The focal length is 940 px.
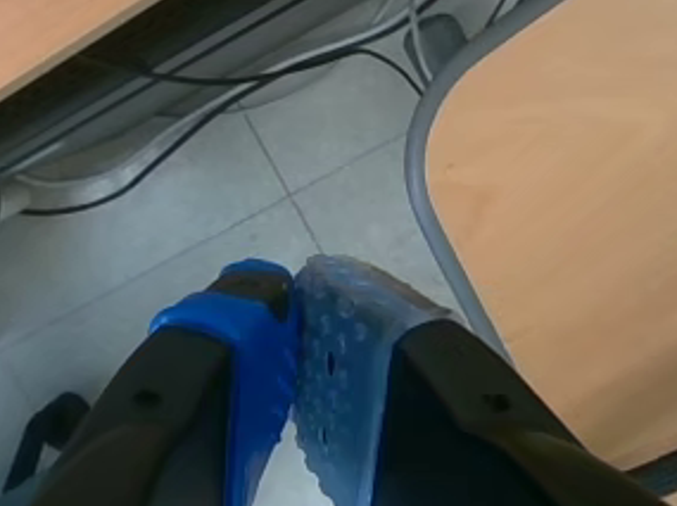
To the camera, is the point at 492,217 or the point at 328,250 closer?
the point at 492,217

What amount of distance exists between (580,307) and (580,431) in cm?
5.2

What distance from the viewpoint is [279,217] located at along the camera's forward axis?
1144 mm

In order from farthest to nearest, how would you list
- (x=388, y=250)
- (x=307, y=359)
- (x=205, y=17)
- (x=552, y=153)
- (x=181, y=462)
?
(x=388, y=250) → (x=205, y=17) → (x=552, y=153) → (x=307, y=359) → (x=181, y=462)

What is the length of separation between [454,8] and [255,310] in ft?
3.201

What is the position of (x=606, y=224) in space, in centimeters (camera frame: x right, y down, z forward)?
(10.3, -1.1, 38.0)

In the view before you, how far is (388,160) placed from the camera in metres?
1.125

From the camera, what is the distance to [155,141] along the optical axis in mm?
1126

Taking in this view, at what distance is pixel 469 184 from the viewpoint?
1.245 ft

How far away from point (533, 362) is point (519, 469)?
0.317 metres

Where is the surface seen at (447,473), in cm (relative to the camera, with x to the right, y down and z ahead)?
(1.1, 2.2, 9.5)

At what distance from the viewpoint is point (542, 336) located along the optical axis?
391 mm

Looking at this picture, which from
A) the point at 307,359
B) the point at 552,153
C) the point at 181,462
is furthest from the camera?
the point at 552,153

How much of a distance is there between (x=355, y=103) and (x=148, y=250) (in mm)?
314

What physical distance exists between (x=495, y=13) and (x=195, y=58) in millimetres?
538

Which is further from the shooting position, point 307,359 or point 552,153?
point 552,153

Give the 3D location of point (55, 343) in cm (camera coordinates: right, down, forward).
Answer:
(-37.3, 12.0, 120.1)

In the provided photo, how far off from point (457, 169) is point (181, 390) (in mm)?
295

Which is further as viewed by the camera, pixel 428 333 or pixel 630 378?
pixel 630 378

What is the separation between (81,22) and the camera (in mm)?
395

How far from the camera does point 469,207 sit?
0.382m

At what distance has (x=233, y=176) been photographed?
1.136 m

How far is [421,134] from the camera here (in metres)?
0.378
